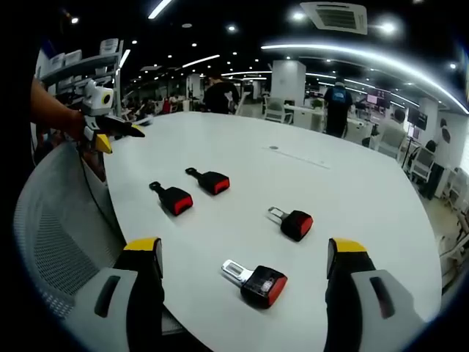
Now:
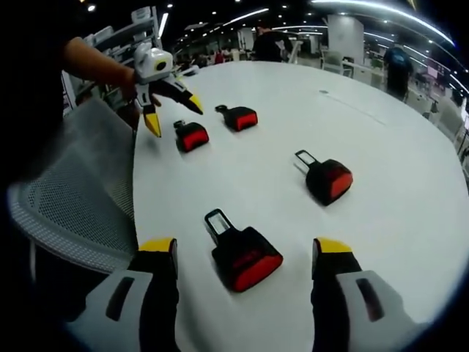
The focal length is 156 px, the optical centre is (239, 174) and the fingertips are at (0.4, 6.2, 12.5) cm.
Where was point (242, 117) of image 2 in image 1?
[218, 183]
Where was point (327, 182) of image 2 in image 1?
[297, 226]
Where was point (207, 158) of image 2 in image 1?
[194, 220]
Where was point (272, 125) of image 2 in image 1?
[240, 186]
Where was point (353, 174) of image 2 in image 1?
[311, 216]
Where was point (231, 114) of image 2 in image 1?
[206, 179]
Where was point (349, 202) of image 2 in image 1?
[314, 236]
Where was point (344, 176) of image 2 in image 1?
[307, 220]
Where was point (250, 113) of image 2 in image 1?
[224, 179]
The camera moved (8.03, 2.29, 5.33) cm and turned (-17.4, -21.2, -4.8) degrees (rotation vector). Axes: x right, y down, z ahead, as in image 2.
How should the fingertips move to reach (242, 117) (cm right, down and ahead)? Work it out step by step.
Match in image 1: (218, 183)
Lens distortion: small
Without the rotation = (218, 183) rotated by (17.4, 21.2, 4.8) degrees = (279, 135)
Shift in x = 279 - 242 = 37 px
Pixels from centre = 279 - 239 = 40 px
Depth = (focal length * move right - pixels from centre * move ahead) / shift = (156 * 8.03 - 40 * 5.33) / 37 = (1252.68 - 213.2) / 37 = 1039.48 / 37 = 28.1 cm
Right of the camera ≈ 0.6 cm
Down from the camera ≈ -10.8 cm
From the fingertips = (right, down, depth) - fingertips = (0.6, -10.8, 28.1) - (0.4, 6.2, 12.5) = (0.2, -17.0, 15.6) cm
Between the fingers? no
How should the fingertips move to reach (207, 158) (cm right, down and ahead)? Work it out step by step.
Match in image 1: (194, 220)
Lens distortion: small
Without the rotation = (194, 220) rotated by (17.4, 21.2, 4.8) degrees = (252, 169)
Shift in x = 252 - 207 = 45 px
Pixels from centre = 252 - 239 = 13 px
Depth = (focal length * move right - pixels from centre * move ahead) / shift = (156 * 8.03 - 13 * 5.33) / 45 = (1252.68 - 69.29) / 45 = 1183.39 / 45 = 26.3 cm
Right of the camera ≈ -5.5 cm
Down from the camera ≈ -2.9 cm
From the fingertips = (right, down, depth) - fingertips = (-5.5, -2.9, 26.3) - (0.4, 6.2, 12.5) = (-5.9, -9.1, 13.8) cm
Between the fingers? no
